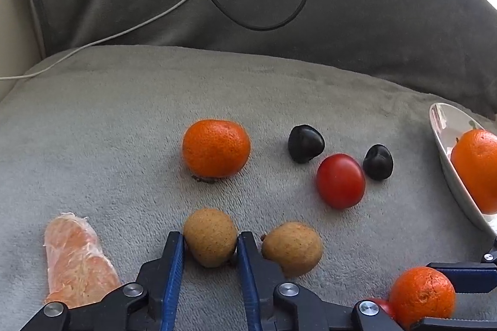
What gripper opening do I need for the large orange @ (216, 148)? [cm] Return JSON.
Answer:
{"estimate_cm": 3.6}
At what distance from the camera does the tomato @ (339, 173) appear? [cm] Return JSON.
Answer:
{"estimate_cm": 13.6}
